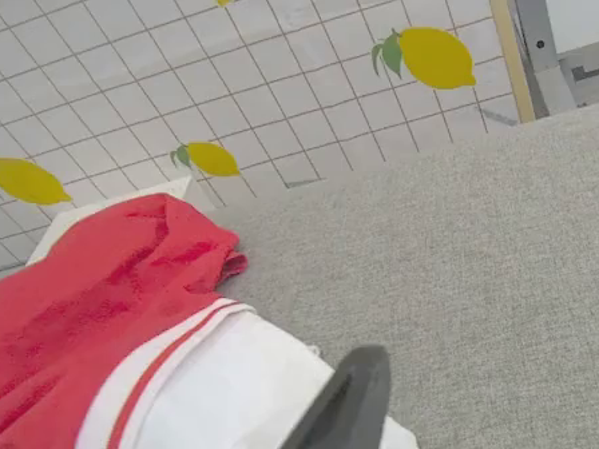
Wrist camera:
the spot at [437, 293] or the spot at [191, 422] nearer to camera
The spot at [191, 422].
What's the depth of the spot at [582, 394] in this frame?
20.1 cm.
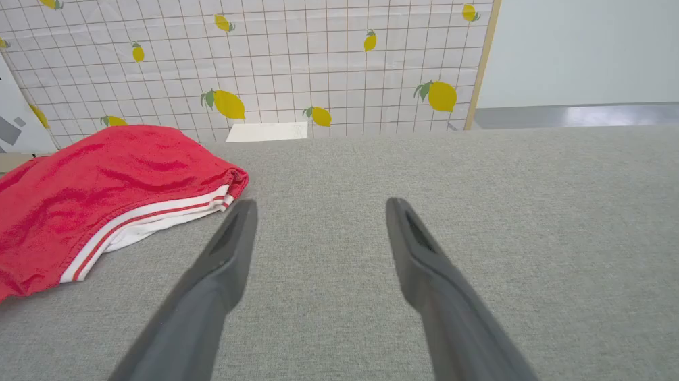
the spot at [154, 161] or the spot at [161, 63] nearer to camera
The spot at [154, 161].
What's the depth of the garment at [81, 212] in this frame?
26.4 cm.
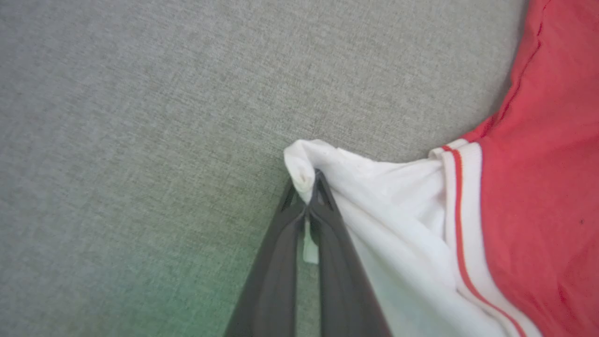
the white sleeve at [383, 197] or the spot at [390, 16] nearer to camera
The white sleeve at [383, 197].
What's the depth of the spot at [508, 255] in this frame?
10.8 cm.
